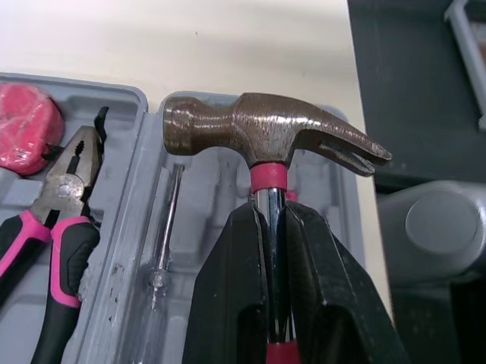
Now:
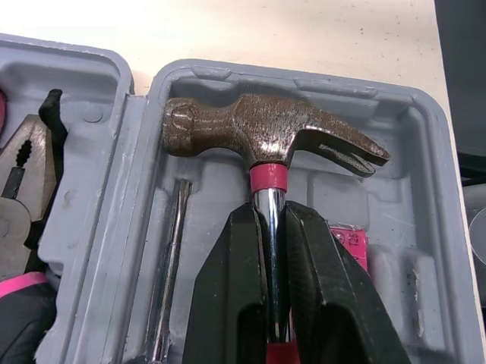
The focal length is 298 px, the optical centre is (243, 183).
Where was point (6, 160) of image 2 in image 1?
[68, 152]
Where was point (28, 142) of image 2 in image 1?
[82, 141]
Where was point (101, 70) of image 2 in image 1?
[128, 98]
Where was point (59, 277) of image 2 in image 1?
[100, 221]
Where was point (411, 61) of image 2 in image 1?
[338, 91]
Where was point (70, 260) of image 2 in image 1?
[108, 208]
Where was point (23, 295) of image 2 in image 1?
[80, 226]
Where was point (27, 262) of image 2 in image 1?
[82, 209]
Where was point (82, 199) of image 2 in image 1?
[116, 173]
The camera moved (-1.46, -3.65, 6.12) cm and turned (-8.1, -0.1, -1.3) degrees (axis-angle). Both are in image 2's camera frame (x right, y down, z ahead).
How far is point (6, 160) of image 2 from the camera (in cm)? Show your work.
Match in image 1: (68, 152)
Lens distortion: too large to triangulate
Estimated depth: about 10.9 cm
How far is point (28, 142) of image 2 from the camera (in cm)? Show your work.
Match in image 1: (82, 141)
Lens distortion: small
With the camera's turn undone = (82, 141) rotated by (8.1, 0.1, 1.3) degrees = (79, 93)
Parallax in x = 79 - 28 = 51 px
Pixels from centre = 79 - 243 = -164 px
Depth = (focal length * move right - pixels from centre * move ahead) / parallax = (298 * (-1.46) - (-164) * 6.12) / 51 = (-435.08 - (-1003.68)) / 51 = 568.6 / 51 = 11.1 cm
